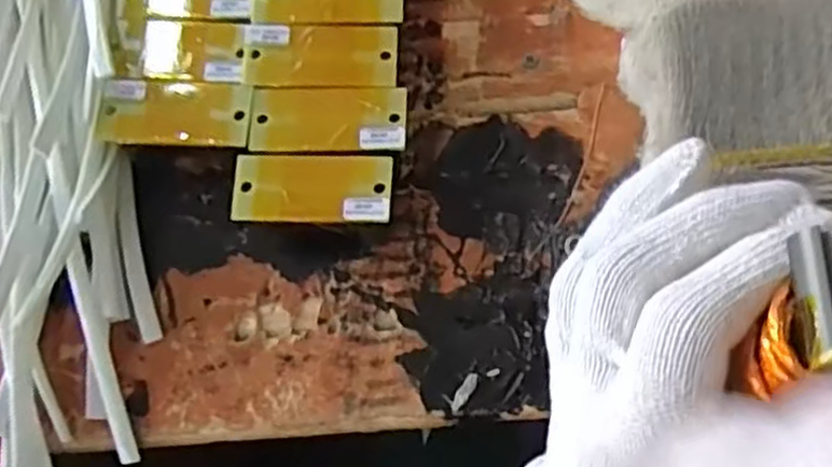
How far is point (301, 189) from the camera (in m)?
0.35
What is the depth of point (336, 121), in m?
0.35
